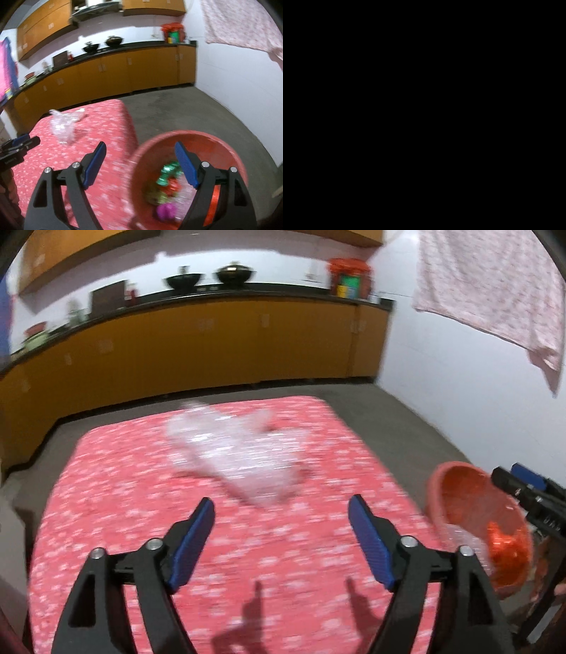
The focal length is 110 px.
what's the real distance the point at (157, 61) to the red basket at (177, 136)
(in m) Roughly is fine. Return JSON. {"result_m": 1.5}
From the camera's viewpoint, is the red basket at (177, 136) closer in than the point at (136, 95)? Return JSON. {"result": true}
Determine whether the point at (213, 154) or the point at (143, 62) is closer to the camera. Return JSON. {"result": "point at (213, 154)"}
What's the length of the vector from the point at (216, 130) to the point at (141, 44)? (in m) Roughly is fine. Return JSON. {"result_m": 1.9}
Let me know the depth of the point at (169, 30). (in m) Roughly is fine. Return JSON. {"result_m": 1.5}
Which of the two, the point at (141, 44) or the point at (216, 130), is further from the camera? Return JSON. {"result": "point at (141, 44)"}
